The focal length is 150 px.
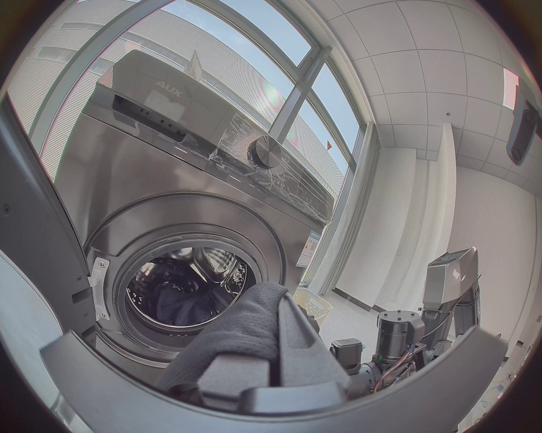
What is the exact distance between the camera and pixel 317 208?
37.6 cm

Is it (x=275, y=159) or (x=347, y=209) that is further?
(x=347, y=209)

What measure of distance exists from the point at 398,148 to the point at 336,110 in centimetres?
159.3

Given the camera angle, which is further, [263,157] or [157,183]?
[263,157]

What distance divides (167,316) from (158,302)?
0.171 ft

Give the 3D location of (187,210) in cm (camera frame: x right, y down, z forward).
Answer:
(-12.9, -0.8, 20.7)

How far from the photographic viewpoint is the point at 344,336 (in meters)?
0.976

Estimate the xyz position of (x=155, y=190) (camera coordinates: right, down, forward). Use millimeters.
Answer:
(-159, -35, 168)

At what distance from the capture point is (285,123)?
100.9 centimetres

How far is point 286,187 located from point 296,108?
1.130 meters

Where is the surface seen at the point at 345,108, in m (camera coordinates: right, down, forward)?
(1.056, -1.539, 1.651)

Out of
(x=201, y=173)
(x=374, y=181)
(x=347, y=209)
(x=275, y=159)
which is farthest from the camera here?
(x=374, y=181)

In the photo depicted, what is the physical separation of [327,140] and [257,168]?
170.1cm

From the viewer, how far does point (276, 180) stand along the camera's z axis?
0.901ft

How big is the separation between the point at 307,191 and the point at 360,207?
6.763 feet

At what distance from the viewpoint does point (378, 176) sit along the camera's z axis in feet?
7.138

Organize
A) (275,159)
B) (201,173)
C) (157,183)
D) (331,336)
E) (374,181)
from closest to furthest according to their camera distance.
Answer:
(157,183) < (201,173) < (275,159) < (331,336) < (374,181)

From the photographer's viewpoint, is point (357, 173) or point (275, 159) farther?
point (357, 173)

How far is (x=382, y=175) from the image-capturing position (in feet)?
6.999

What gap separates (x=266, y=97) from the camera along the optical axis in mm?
1032

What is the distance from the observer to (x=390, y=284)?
1.694 metres

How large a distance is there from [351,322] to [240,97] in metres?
2.412

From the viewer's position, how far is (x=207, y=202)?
22.2 centimetres
